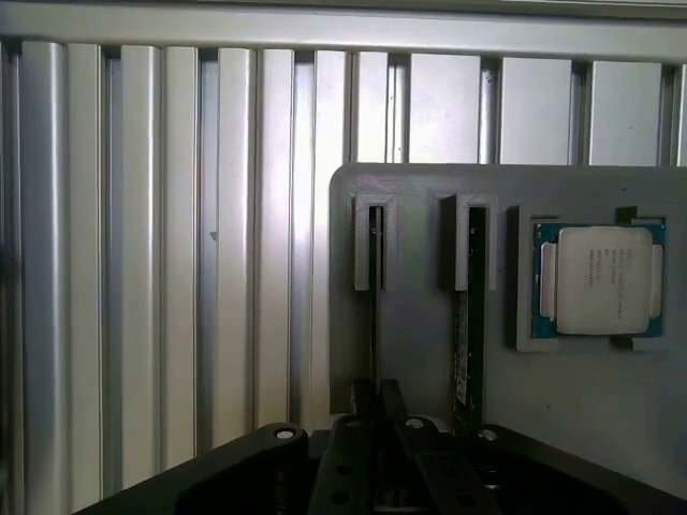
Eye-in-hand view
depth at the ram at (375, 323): 16.6 cm
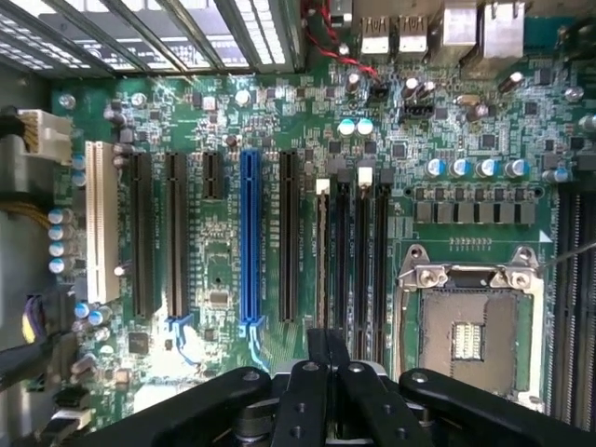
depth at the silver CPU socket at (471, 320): 19.2 cm
